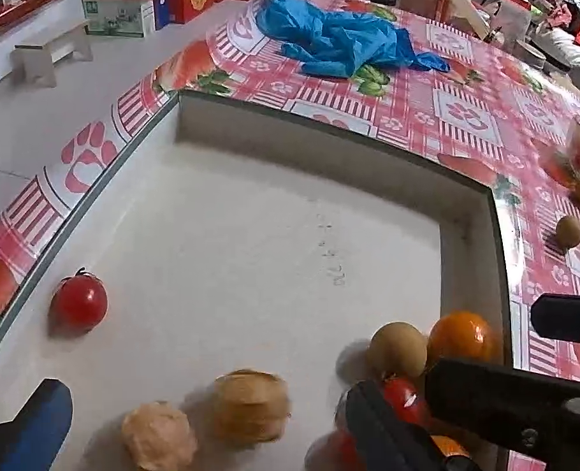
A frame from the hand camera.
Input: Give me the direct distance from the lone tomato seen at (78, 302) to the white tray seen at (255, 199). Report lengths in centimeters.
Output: 11.6 cm
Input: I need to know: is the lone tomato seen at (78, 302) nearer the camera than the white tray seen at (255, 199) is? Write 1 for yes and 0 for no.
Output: 1
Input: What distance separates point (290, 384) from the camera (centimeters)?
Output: 16.2 cm
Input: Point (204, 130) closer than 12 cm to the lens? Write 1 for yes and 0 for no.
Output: 0
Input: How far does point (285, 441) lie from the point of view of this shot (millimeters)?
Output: 145 mm
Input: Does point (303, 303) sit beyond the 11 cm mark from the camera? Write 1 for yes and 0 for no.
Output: 1
